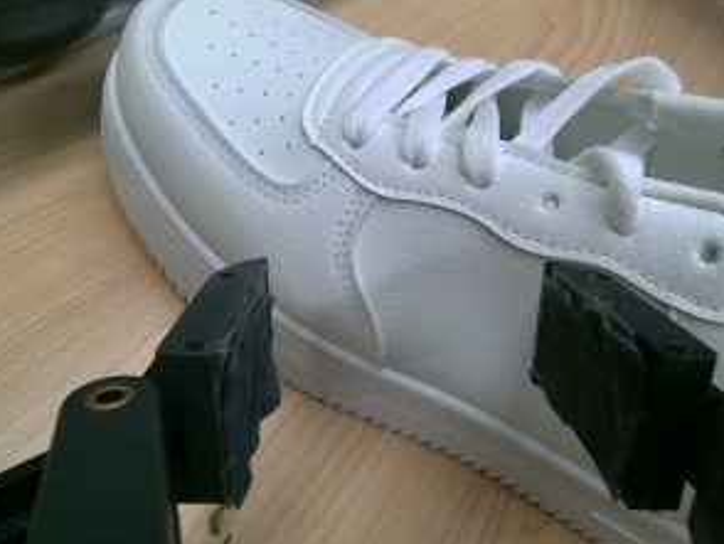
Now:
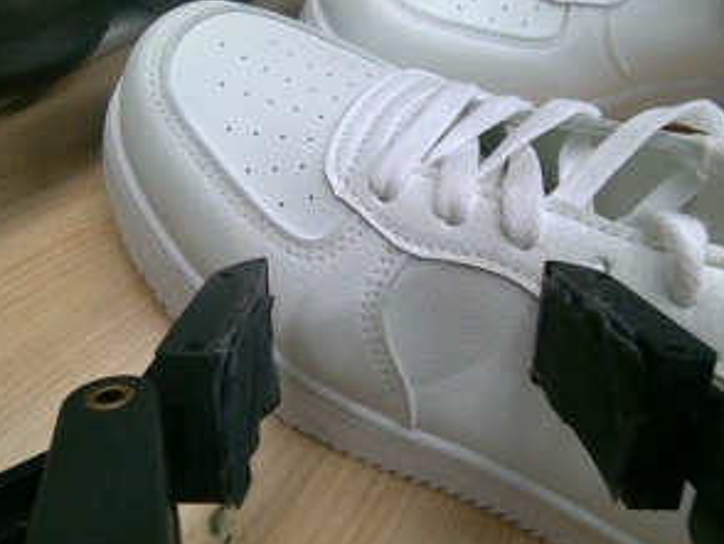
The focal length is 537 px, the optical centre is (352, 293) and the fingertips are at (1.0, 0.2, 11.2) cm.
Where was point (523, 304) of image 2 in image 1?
[482, 240]
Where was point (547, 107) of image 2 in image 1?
[509, 66]
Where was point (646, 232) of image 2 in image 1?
[592, 170]
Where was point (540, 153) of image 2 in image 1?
[501, 106]
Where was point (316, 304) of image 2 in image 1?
[291, 244]
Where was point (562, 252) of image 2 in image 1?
[516, 190]
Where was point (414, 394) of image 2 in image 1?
[381, 330]
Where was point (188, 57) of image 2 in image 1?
[180, 23]
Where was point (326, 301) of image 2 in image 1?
[300, 241]
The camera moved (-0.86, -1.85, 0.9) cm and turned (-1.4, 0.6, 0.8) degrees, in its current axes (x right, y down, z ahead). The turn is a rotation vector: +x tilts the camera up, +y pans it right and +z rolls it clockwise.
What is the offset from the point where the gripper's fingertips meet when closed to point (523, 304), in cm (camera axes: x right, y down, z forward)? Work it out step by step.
Match in image 1: (482, 240)
Lens distortion: small
Without the rotation = (482, 240) rotated by (1.4, -0.6, -0.8) degrees = (476, 225)
Disparity in y = 225 − 304 = -79 px
Pixels from centre = 225 − 293 = -68 px
Depth = (focal length × move down − pixels from centre × move ahead) ÷ disparity = (537 × (-1.85) − (-68) × 0.9) ÷ (-79) = (-993.45 − (-61.2)) ÷ (-79) = -932.25 ÷ (-79) = 11.8 cm
Right of the camera = (x − centre x) × depth ÷ focal length = (523 − 352) × 11.8 ÷ 537 = 3.8 cm
Down from the camera = (y − centre y) × depth ÷ focal length = (304 − 293) × 11.8 ÷ 537 = 0.2 cm
Offset = (right, down, depth) − fingertips = (3.8, 0.2, 11.8) − (1.0, 0.2, 11.2) = (2.8, 0.0, 0.6) cm
Between the fingers? maybe
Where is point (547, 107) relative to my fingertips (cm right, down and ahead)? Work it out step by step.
Match in image 1: (509, 66)
Lens distortion: small
Without the rotation = (509, 66) rotated by (1.4, -0.6, -0.8) degrees = (501, 49)
Disparity in y = 49 − 107 = -58 px
Pixels from centre = 49 − 293 = -244 px
Depth = (focal length × move down − pixels from centre × move ahead) ÷ disparity = (537 × (-1.85) − (-244) × 0.9) ÷ (-58) = (-993.45 − (-219.6)) ÷ (-58) = -773.85 ÷ (-58) = 13.3 cm
Right of the camera = (x − centre x) × depth ÷ focal length = (547 − 352) × 13.3 ÷ 537 = 4.8 cm
Down from the camera = (y − centre y) × depth ÷ focal length = (107 − 293) × 13.3 ÷ 537 = -4.6 cm
Offset = (right, down, depth) − fingertips = (4.8, -4.6, 13.3) − (1.0, 0.2, 11.2) = (3.8, -4.8, 2.1) cm
Between the fingers? no
